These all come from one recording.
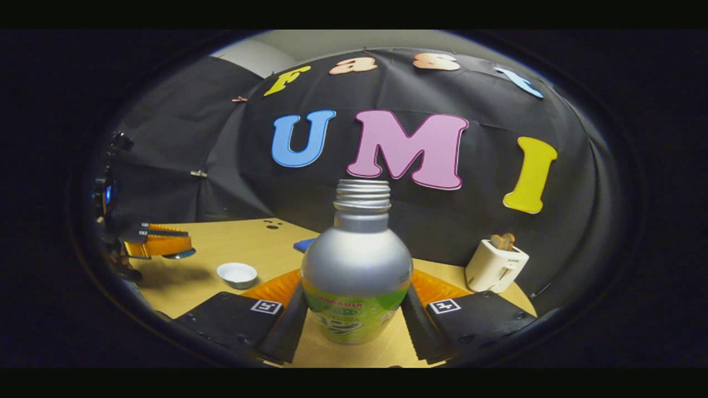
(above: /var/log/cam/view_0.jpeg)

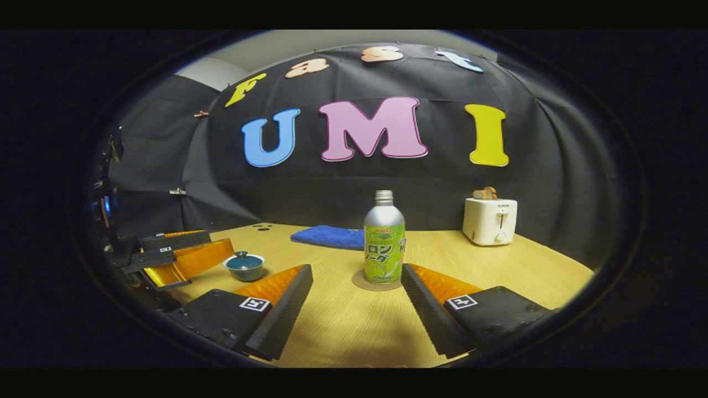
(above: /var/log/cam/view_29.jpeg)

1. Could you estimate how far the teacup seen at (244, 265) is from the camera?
About 25.5 cm.
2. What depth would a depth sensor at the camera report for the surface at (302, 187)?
About 67.4 cm.
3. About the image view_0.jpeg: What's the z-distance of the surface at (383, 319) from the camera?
About 8.8 cm.
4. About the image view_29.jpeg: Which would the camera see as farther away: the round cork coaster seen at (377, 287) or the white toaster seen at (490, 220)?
The white toaster.
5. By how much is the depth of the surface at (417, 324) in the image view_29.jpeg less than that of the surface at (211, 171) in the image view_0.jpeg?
44.5 cm.
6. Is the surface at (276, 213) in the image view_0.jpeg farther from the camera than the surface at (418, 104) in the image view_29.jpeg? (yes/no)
Yes.
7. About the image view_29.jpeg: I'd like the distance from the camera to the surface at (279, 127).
About 59.3 cm.
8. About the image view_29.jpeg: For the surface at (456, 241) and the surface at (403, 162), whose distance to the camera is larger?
The surface at (403, 162).
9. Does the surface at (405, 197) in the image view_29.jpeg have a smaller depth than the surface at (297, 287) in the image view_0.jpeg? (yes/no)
No.
